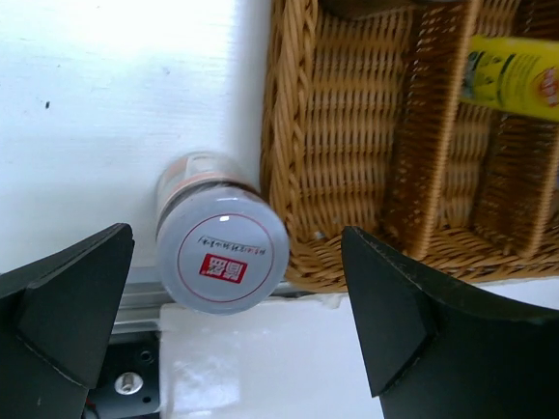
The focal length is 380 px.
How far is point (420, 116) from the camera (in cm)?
24.1
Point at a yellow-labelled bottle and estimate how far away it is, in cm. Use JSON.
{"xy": [514, 75], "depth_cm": 20.1}
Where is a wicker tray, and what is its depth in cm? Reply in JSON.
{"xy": [373, 146], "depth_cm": 26.9}
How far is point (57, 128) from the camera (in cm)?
22.4
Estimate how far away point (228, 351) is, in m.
0.296
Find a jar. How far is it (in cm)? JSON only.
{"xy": [222, 240], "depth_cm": 16.7}
